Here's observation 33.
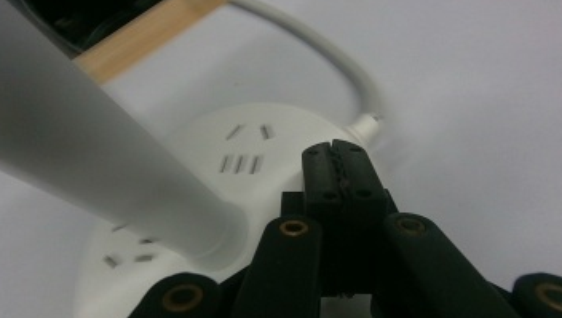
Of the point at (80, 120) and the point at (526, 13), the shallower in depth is the point at (80, 120).
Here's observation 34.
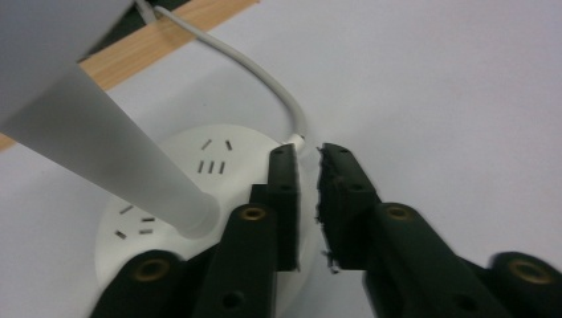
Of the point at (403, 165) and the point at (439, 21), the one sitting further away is the point at (439, 21).
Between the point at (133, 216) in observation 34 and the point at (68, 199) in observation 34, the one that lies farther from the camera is the point at (68, 199) in observation 34.
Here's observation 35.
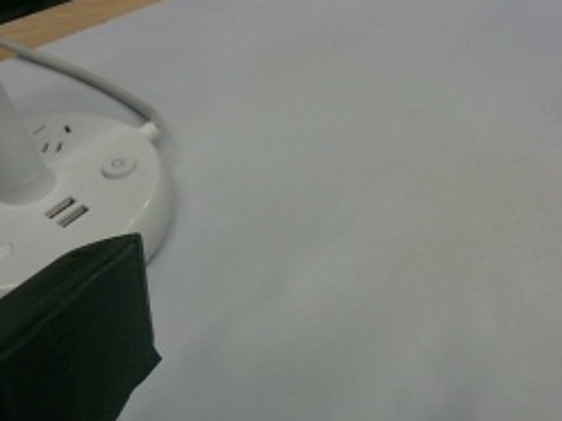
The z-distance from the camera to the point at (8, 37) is forty-one centimetres.
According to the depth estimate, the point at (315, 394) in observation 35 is nineteen centimetres from the camera.
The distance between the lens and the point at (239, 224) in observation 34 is seven centimetres.
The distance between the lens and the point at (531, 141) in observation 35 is twenty-nine centimetres.
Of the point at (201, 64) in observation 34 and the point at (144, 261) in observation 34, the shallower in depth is the point at (144, 261) in observation 34.
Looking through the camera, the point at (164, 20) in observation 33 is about twenty-nine centimetres away.
